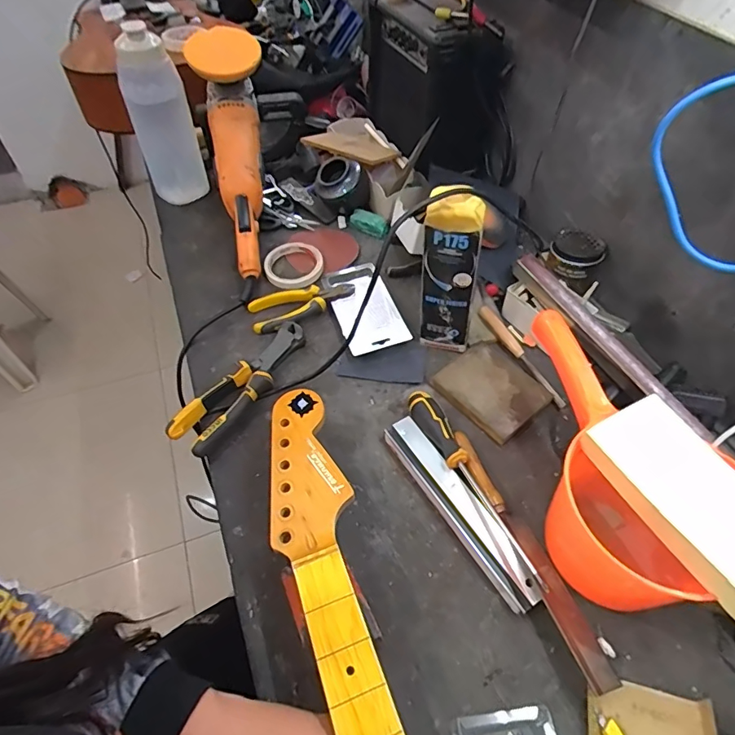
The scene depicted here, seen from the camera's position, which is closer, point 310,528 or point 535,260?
point 310,528

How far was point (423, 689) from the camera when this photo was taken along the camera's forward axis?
0.415 m

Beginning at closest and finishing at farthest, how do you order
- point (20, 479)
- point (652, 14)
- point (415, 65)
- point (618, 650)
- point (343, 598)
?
point (343, 598) → point (618, 650) → point (652, 14) → point (415, 65) → point (20, 479)

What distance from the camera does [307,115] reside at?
3.159 feet

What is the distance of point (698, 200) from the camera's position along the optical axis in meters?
0.511

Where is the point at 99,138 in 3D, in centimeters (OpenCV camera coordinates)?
(-101.7, -86.8, 179.4)

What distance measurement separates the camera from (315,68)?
1142mm

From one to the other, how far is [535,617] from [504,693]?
7.1 centimetres

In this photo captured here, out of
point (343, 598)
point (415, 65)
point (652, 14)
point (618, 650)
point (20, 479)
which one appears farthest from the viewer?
point (20, 479)

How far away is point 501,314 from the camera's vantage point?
27.11 inches

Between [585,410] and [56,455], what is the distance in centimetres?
156.2

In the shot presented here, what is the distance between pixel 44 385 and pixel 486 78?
1593mm

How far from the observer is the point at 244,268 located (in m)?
0.716

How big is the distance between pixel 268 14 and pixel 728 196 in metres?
1.453

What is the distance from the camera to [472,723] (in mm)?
393

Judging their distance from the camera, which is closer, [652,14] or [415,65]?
[652,14]

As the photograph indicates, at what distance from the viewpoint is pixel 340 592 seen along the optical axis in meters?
0.393

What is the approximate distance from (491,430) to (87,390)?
143.3 centimetres

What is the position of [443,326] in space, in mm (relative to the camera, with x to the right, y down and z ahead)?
(100, -54, 621)

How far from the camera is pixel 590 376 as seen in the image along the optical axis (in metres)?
0.460

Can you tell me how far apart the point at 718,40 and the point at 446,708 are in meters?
0.683

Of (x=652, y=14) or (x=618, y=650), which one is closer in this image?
(x=618, y=650)

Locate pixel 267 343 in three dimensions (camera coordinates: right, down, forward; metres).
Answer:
(-0.139, -0.033, 0.656)
